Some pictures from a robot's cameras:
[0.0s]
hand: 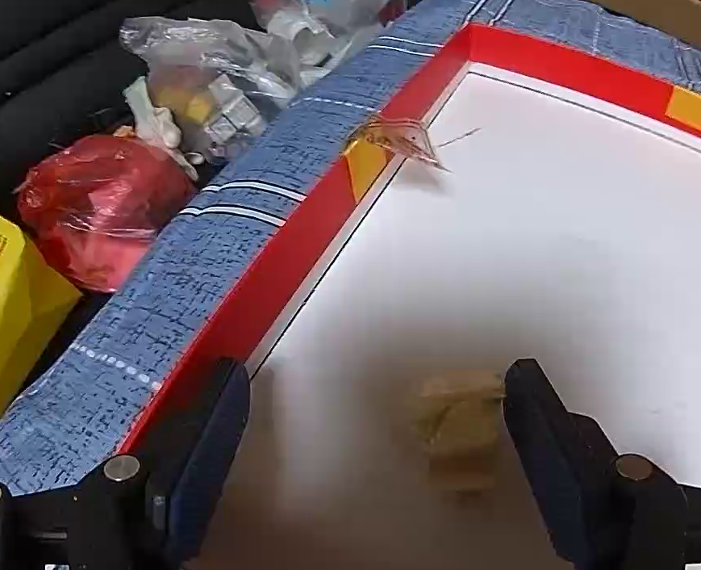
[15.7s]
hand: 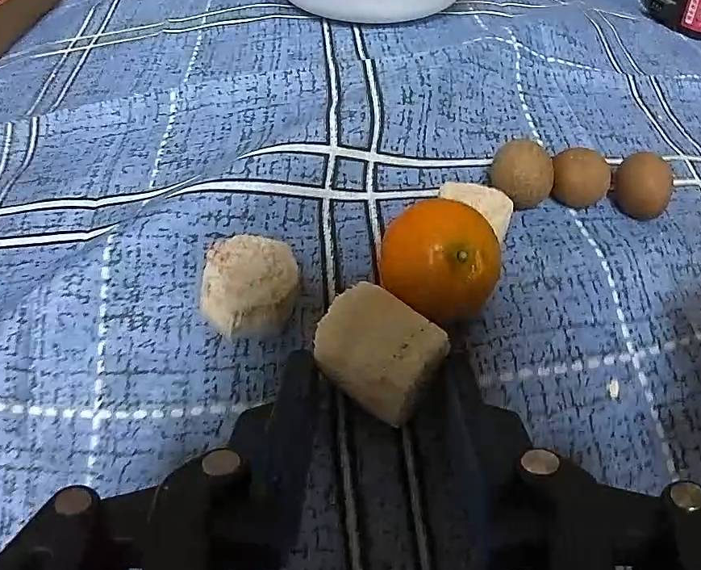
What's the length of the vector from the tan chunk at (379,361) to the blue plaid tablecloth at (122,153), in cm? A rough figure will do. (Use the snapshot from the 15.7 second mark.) 14 centimetres
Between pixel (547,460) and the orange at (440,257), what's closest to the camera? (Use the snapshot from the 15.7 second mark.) pixel (547,460)
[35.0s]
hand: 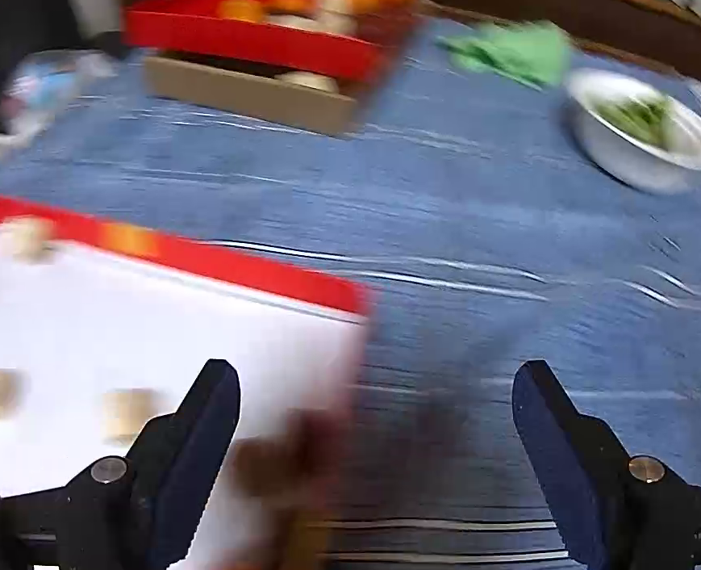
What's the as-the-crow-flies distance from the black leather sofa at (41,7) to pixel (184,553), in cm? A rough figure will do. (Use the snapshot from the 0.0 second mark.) 93 centimetres
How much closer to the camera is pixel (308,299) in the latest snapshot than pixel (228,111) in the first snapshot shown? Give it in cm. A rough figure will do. 40 centimetres
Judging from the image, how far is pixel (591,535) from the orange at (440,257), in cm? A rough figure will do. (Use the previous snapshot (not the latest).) 8 centimetres
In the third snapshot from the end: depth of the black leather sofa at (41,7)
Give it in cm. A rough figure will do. 64 centimetres
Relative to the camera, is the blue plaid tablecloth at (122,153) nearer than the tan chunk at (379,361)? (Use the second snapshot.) no
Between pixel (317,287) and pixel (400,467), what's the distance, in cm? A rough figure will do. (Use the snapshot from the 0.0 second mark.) 6 centimetres
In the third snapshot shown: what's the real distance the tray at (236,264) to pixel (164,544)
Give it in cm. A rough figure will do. 19 centimetres
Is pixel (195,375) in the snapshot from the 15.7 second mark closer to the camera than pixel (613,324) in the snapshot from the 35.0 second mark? yes
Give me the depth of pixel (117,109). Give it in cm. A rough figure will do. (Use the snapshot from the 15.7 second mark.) 20 centimetres
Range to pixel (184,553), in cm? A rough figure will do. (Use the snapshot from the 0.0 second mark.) 7 centimetres
